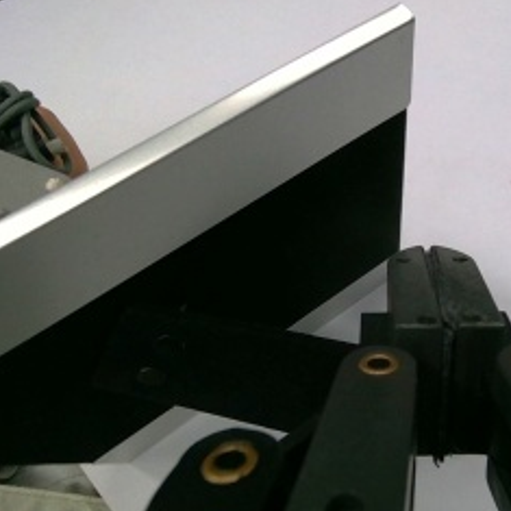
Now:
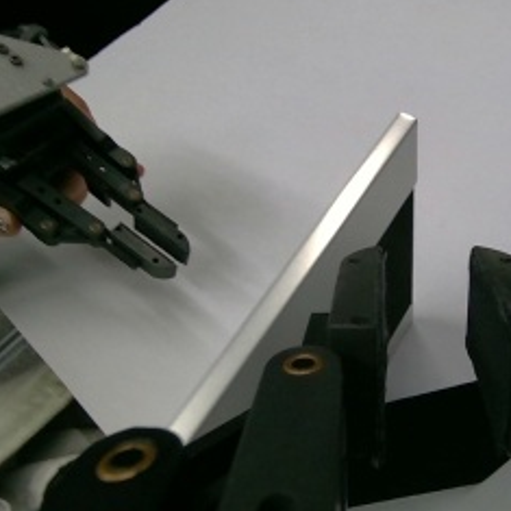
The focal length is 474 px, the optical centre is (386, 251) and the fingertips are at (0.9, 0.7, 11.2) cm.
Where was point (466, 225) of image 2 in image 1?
[437, 179]
